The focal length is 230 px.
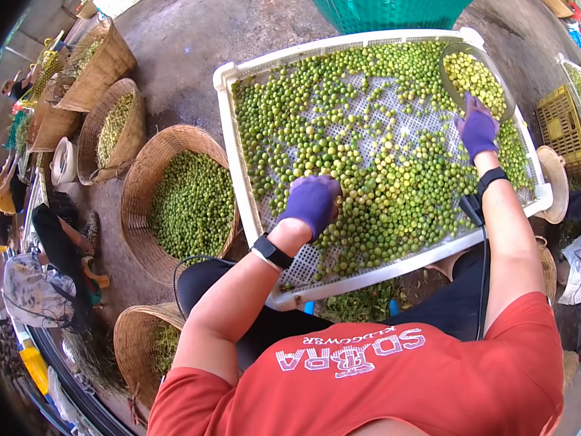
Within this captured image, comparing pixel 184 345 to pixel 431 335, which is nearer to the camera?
pixel 431 335

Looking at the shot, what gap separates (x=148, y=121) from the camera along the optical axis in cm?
96.3

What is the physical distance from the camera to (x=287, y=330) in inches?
24.89

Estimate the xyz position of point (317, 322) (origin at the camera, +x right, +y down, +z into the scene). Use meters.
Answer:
(0.071, 0.300, 0.620)

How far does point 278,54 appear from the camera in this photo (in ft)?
1.565

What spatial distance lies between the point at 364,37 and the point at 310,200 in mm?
484

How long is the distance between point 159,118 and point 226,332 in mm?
1097

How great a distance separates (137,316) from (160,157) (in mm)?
603

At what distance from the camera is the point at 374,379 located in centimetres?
17.9

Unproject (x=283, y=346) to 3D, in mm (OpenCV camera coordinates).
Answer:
(-13, 160, 260)

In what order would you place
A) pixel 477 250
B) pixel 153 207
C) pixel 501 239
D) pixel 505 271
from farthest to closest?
pixel 153 207
pixel 477 250
pixel 501 239
pixel 505 271

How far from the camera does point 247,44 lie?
0.884 m

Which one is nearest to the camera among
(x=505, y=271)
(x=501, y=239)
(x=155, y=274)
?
(x=505, y=271)

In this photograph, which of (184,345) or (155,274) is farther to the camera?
(155,274)

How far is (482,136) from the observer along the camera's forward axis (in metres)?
0.312

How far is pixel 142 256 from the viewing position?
2.511 feet

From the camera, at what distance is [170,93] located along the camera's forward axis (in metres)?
0.947

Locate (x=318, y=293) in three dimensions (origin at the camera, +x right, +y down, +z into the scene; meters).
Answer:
(0.052, 0.149, 0.446)

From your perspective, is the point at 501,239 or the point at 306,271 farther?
the point at 306,271

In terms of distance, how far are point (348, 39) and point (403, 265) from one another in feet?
1.875

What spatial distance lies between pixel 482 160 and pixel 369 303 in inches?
23.52

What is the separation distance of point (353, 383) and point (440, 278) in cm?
73.9

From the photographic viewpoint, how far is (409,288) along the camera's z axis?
2.436ft
